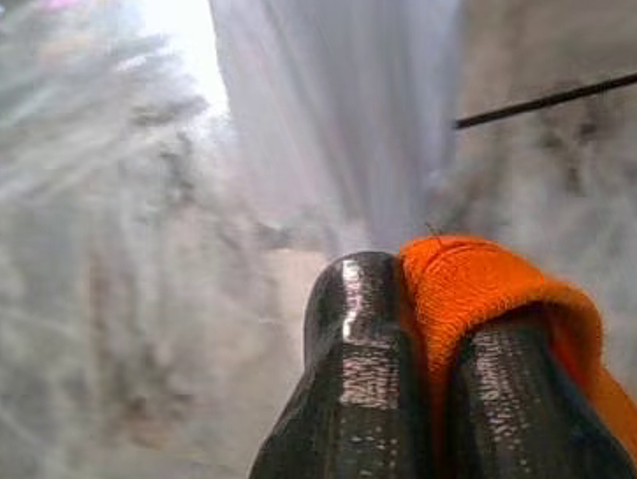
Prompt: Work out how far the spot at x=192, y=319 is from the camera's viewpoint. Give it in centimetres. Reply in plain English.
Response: From the lens, the spot at x=192, y=319 is about 110.5 cm away.

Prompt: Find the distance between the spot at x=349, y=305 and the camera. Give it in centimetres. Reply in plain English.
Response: In this image, the depth of the spot at x=349, y=305 is roughly 7.8 cm.

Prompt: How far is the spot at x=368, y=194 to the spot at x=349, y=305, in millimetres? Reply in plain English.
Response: Measured in 3D, the distance from the spot at x=368, y=194 to the spot at x=349, y=305 is 634 mm.

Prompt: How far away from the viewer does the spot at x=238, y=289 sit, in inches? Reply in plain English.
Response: The distance from the camera to the spot at x=238, y=289 is 44.1 in.

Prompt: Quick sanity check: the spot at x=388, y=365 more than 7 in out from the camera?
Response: no

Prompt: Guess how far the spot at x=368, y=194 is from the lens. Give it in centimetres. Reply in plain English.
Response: The spot at x=368, y=194 lies at roughly 70.8 cm from the camera.

